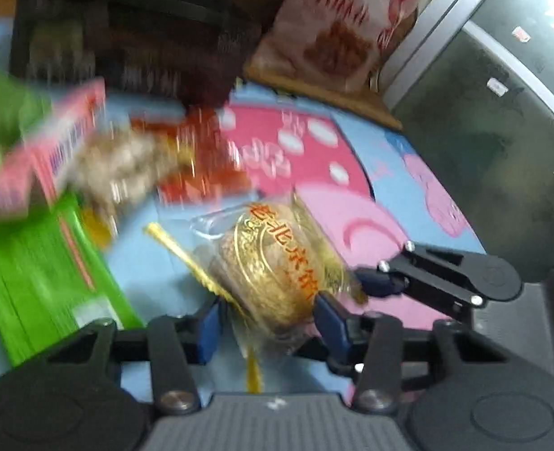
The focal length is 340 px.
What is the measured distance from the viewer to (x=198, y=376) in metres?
0.139

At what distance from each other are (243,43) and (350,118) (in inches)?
9.28

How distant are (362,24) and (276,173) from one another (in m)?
0.292

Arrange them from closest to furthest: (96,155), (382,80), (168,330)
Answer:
(168,330) < (96,155) < (382,80)

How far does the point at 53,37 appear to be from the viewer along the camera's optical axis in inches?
6.74

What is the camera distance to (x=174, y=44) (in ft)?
0.770

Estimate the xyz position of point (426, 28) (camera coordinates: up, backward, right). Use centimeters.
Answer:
(39.0, -53.3, 29.9)

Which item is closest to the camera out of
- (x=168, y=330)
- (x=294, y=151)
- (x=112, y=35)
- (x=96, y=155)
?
(x=168, y=330)

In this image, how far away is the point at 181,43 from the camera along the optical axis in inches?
9.31

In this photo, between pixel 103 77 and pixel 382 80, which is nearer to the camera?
pixel 103 77

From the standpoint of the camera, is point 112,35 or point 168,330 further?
point 112,35

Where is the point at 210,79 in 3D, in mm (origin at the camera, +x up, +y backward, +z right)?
(125, -264, -58)

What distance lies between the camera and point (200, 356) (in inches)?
3.68

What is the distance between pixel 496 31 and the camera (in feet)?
1.429

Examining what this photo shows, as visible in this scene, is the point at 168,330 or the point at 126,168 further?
the point at 126,168

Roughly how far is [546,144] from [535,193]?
86 mm

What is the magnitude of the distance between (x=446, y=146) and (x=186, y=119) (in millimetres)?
504

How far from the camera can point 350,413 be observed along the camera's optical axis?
5.5cm

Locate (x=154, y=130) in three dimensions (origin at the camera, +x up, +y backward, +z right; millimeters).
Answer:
(68, -222, -88)

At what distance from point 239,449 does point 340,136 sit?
0.372 m

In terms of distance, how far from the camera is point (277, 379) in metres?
0.157

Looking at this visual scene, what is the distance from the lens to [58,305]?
0.354 feet

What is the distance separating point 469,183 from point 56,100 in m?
0.617
